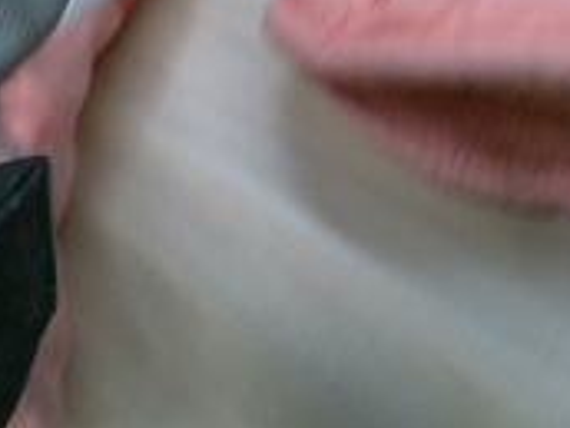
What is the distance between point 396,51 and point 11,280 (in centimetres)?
7.3

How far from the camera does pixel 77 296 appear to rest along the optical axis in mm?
152

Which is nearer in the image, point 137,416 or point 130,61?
point 137,416

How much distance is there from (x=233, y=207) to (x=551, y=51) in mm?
74

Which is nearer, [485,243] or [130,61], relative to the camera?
[485,243]

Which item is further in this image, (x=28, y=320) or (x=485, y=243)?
(x=485, y=243)

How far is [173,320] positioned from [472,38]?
80mm

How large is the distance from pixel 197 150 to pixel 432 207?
0.054 meters

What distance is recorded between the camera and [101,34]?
162mm

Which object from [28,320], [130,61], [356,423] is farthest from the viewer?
[130,61]

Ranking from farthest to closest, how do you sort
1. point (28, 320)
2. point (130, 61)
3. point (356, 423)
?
1. point (130, 61)
2. point (356, 423)
3. point (28, 320)

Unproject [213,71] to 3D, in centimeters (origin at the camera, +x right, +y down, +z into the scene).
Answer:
(-1.7, -3.5, 17.1)

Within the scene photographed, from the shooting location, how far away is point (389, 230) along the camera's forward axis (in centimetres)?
15.4

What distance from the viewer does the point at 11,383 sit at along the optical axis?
83 millimetres

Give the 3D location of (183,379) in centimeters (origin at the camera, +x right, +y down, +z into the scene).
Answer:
(-2.0, 3.2, 14.5)

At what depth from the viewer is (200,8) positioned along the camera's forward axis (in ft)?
0.587

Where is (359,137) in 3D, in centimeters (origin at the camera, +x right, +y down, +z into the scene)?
(1.7, -1.7, 16.3)

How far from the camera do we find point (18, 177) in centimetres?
8.8

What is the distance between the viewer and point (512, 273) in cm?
14.9

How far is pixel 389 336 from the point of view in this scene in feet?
0.479

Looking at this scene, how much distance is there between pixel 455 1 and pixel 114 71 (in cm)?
8.8

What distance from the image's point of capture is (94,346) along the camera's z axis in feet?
0.486

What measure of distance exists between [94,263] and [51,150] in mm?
28
